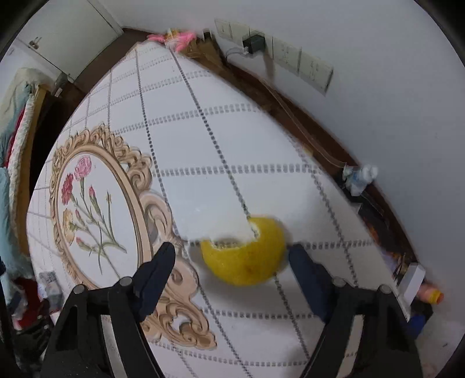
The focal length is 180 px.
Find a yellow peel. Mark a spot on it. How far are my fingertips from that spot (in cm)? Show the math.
Where the fingertips would meet: at (232, 246), depth ≈ 12.9 cm
Yellow peel: at (246, 251), depth ≈ 9.5 cm
Ahead = object depth − fingertip depth = 9.5 − 12.9 = -3.4 cm
Right of the fingertips ≈ 0.7 cm
Down from the fingertips ≈ -0.7 cm
Distance = √(ahead² + right² + down²) = √((-3.4)² + 0.7² + (-0.7)²) = 3.5 cm
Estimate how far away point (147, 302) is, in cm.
6.5
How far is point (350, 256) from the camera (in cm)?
10.8
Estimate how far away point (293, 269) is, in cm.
9.9
